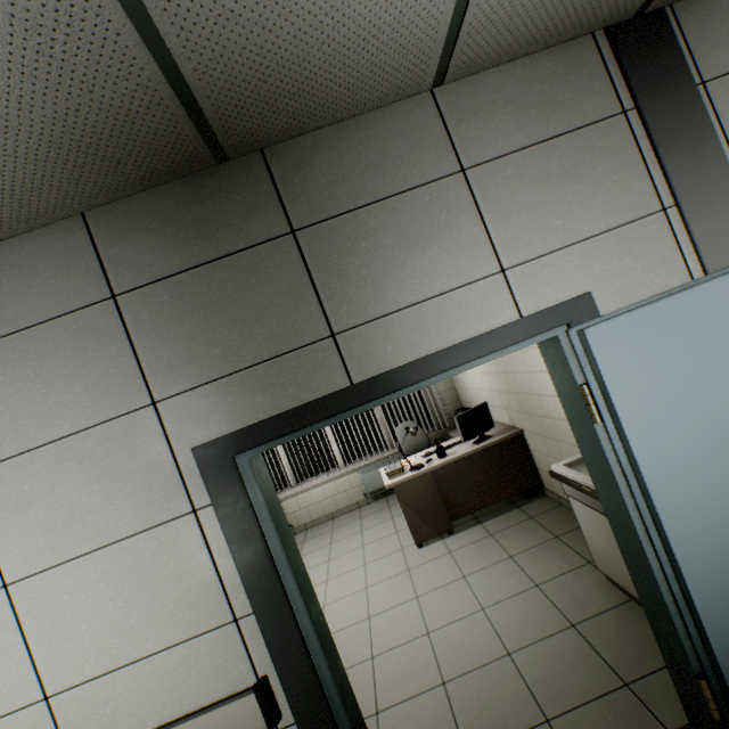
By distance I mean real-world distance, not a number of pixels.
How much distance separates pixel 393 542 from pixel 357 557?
0.51 meters

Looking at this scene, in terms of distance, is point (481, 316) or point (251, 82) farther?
point (481, 316)

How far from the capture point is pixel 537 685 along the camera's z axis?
90.0 inches

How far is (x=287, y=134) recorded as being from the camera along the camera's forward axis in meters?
1.56

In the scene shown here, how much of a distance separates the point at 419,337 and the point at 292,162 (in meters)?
0.96

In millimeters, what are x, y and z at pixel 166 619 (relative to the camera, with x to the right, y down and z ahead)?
(-827, 1065, 1524)

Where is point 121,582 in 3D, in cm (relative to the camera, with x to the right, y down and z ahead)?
(-102, 91, 152)

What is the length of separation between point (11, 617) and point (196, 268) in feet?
5.35

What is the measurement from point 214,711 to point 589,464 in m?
1.96

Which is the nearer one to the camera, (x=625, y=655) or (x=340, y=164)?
(x=340, y=164)

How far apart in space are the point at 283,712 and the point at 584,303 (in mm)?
2183

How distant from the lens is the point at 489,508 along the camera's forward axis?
15.4 ft

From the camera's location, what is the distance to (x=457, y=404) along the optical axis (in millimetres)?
6652

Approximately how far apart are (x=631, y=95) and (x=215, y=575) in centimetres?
284

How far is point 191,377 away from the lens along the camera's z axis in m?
1.56

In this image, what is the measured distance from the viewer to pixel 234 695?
1.49m

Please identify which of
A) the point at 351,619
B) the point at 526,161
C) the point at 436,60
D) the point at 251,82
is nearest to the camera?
the point at 251,82

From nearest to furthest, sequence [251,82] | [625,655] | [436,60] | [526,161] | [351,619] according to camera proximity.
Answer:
[251,82], [436,60], [526,161], [625,655], [351,619]

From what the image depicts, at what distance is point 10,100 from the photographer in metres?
1.02

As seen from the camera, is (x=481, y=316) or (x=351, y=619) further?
(x=351, y=619)

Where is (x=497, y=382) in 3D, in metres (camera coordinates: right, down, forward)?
(1.70, 0.23, 4.66)

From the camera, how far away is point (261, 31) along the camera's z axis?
1095 millimetres

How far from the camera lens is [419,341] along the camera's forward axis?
5.28ft
